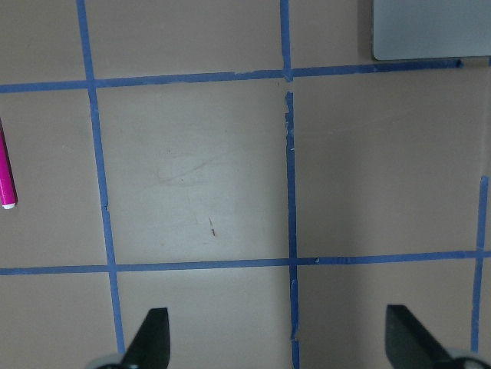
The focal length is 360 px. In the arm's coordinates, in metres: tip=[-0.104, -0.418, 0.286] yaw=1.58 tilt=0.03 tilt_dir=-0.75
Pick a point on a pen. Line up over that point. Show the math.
Pen: pixel (6, 173)
Going straight down, the gripper lands at: (263, 199)
Offset right in the image ≈ -0.327 m
Offset up in the image ≈ 0.040 m
Image right, in the arm's axes = (cos(yaw), sin(yaw)) = (cos(1.58), sin(1.58)) = (-0.009, 1.000)
Image up, in the arm's axes = (-sin(yaw), cos(yaw)) = (-1.000, -0.009)
Move = offset right × image right + offset up × image up = -0.327 × (-0.009, 1.000) + 0.040 × (-1.000, -0.009) = (-0.037, -0.327) m
New position = tip + move = (-0.104, -0.418) + (-0.037, -0.327) = (-0.141, -0.745) m
Length of the move = √((-0.037)² + (-0.327)²) = 0.329 m
Already lined up (within 0.02 m)? 0.329 ≥ 0.02, so no
